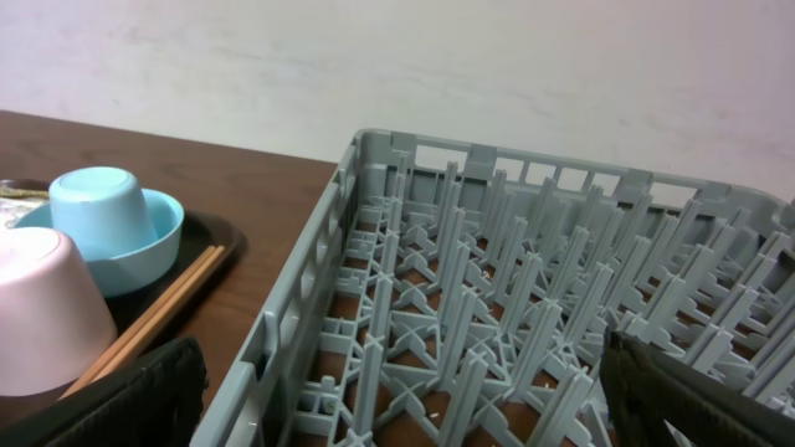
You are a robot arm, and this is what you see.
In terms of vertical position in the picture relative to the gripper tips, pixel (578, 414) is further down.
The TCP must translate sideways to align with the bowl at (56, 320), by 20.0 cm to the left.
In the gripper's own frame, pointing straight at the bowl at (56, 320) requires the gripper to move down.
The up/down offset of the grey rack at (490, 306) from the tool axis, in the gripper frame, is 15.3 cm down.
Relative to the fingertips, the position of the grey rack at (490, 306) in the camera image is higher.
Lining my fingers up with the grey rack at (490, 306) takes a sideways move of 8.7 cm to the right.
